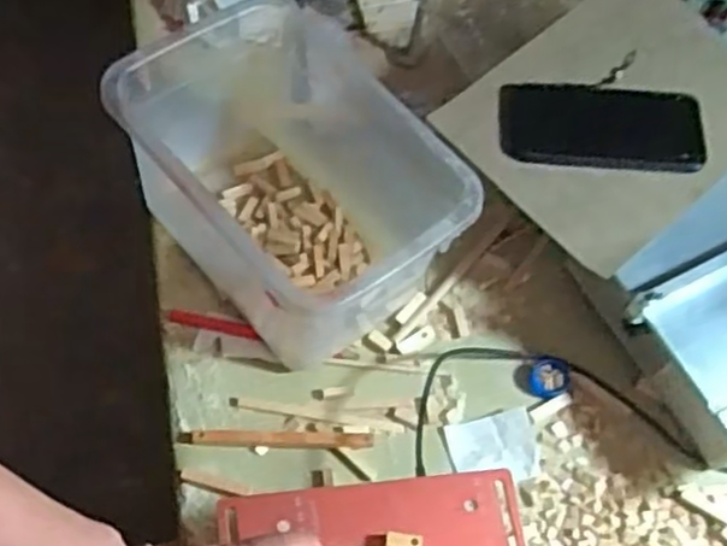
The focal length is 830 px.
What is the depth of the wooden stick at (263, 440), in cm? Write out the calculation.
Opposite edges: (177, 437), (373, 440)
Physical span across the line of sight ≈ 16.0 cm
Span in pixels = √((373 − 177)² + (440 − 437)²) = 196 px
Distance from the camera = focal length × physical span ÷ span in pixels = 830 × 16.0 ÷ 196 = 67.8 cm
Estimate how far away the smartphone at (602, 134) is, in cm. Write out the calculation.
Opposite edges: (498, 122), (704, 133)
Physical span across the line of sight ≈ 17.2 cm
Span in pixels = √((704 − 498)² + (133 − 122)²) = 206 px
Distance from the camera = focal length × physical span ÷ span in pixels = 830 × 17.2 ÷ 206 = 69.3 cm
